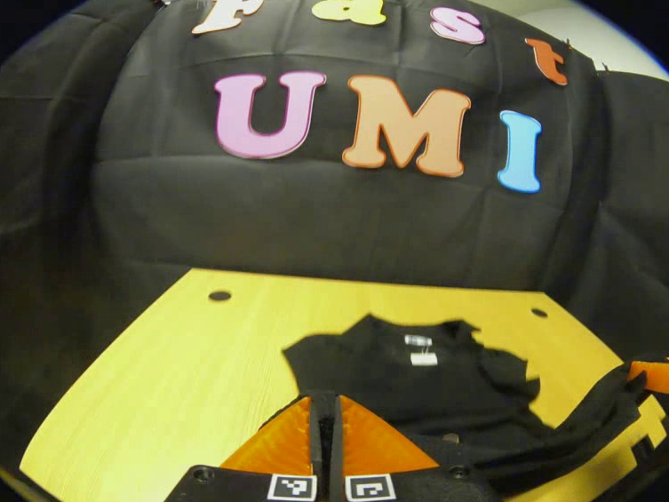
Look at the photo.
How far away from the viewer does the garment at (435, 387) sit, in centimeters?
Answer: It's roughly 32.0 centimeters from the lens.
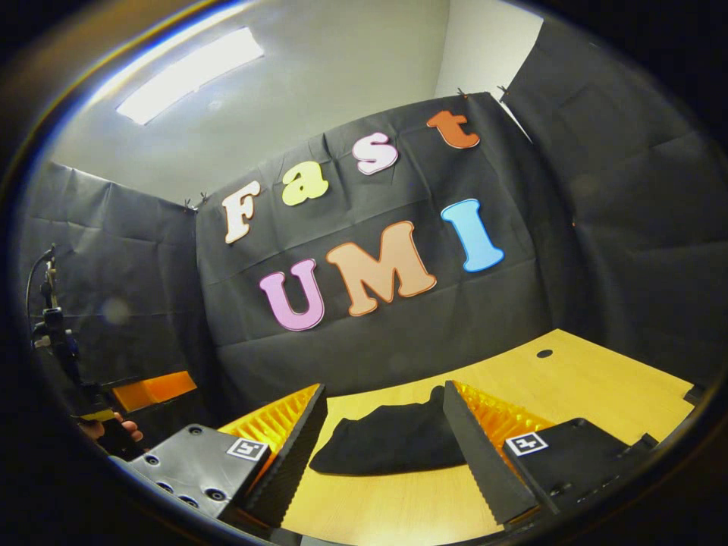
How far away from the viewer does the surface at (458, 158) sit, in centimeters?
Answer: It's roughly 89.8 centimeters from the lens.
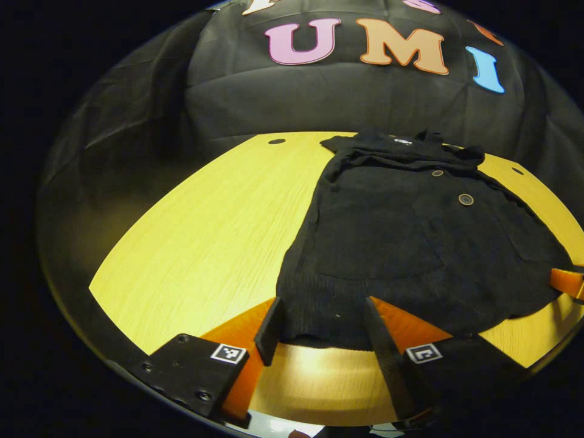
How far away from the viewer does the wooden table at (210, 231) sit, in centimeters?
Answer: It's roughly 23.0 centimeters from the lens.
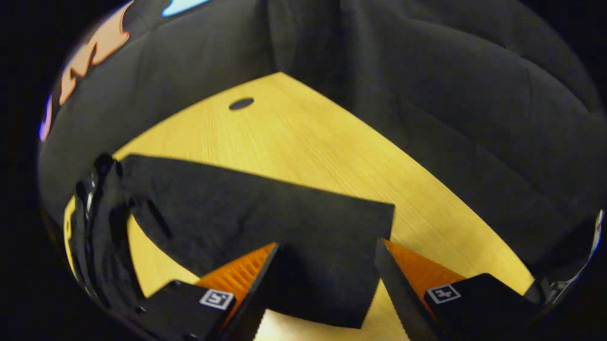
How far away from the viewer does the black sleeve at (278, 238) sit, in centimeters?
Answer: It's roughly 14.9 centimeters from the lens.
